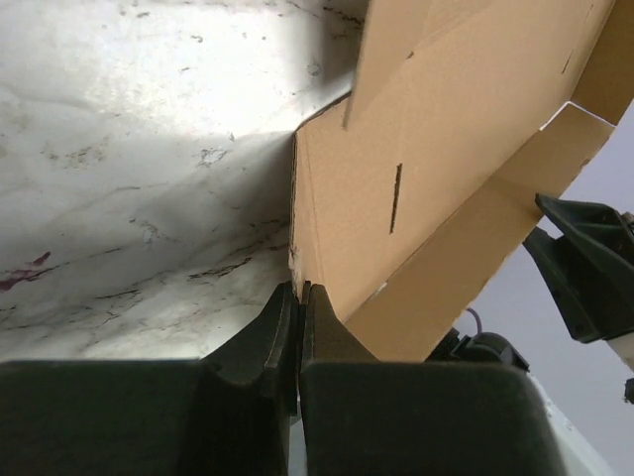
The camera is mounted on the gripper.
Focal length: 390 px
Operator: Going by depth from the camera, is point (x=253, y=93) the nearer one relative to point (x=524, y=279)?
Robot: yep
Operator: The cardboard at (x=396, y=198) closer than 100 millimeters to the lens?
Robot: nope
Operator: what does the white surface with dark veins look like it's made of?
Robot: marble or a marble-look material
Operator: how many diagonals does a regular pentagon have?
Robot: A regular pentagon has five diagonals.
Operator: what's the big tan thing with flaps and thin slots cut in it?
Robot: an open cardboard box
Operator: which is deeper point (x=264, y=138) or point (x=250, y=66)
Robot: point (x=264, y=138)
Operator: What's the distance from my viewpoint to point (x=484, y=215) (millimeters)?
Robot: roughly 316 millimeters
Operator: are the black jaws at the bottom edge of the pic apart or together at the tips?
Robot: Their tips are close together, almost touching.
